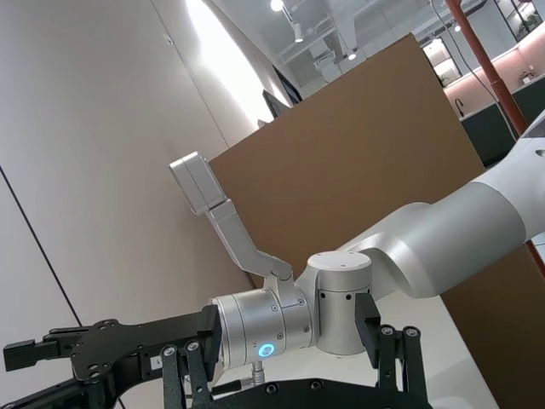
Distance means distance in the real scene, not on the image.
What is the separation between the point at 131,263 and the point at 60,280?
0.454ft

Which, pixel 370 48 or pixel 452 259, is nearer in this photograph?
pixel 452 259

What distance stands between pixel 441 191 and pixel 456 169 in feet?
0.165

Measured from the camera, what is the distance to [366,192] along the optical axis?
2.234 feet

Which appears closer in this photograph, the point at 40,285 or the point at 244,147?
the point at 40,285

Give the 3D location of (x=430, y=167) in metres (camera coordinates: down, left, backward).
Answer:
(-0.061, -0.301, -0.642)

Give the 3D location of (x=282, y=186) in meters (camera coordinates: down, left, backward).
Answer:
(-0.029, -0.019, -0.751)

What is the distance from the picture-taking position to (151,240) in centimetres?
68.6

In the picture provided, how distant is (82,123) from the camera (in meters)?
0.650

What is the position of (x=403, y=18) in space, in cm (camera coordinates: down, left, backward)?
(-172.5, -123.4, -317.2)

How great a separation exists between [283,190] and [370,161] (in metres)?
0.198

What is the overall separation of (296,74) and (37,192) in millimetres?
3375

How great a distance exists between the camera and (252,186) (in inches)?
30.70

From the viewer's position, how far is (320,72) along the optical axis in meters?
3.476

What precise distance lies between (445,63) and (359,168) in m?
3.026

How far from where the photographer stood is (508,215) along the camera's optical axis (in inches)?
11.57

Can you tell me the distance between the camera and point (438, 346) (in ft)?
1.424

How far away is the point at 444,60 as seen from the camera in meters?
3.081

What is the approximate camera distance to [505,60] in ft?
8.834

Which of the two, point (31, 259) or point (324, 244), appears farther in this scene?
point (324, 244)

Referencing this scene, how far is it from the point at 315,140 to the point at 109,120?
1.470ft

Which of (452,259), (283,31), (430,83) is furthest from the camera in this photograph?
(283,31)

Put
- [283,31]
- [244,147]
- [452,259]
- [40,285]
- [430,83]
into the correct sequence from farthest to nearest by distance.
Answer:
[283,31], [244,147], [430,83], [40,285], [452,259]
